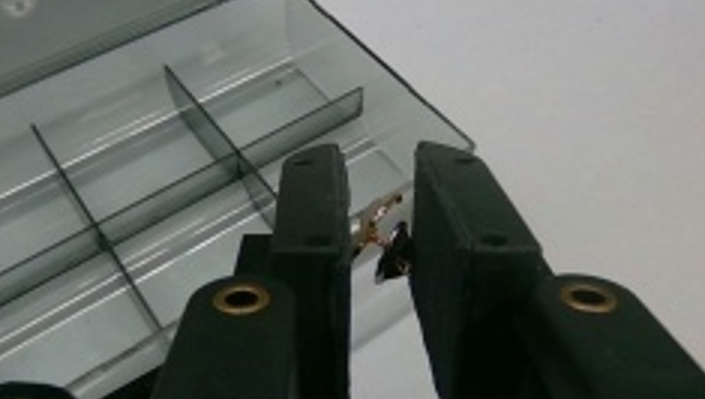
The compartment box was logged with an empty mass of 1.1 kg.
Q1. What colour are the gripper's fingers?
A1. Black

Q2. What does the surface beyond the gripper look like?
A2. Plain and pale grey

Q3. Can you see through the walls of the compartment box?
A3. Yes, they're transparent

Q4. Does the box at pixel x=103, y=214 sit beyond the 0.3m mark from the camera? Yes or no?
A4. no

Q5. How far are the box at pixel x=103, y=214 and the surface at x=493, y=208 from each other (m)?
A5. 0.205

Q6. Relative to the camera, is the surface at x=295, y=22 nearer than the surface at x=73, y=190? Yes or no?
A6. no

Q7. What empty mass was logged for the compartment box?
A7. 1.1 kg

